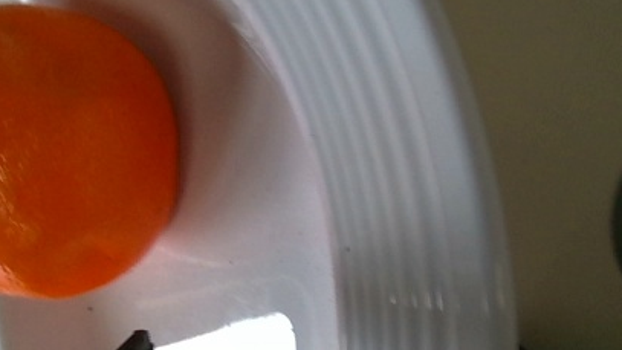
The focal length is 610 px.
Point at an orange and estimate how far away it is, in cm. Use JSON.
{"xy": [37, 130], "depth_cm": 12.5}
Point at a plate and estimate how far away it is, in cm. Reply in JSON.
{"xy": [321, 291], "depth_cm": 12.4}
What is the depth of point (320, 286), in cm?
12.4
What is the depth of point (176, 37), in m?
0.140
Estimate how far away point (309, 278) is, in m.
0.126
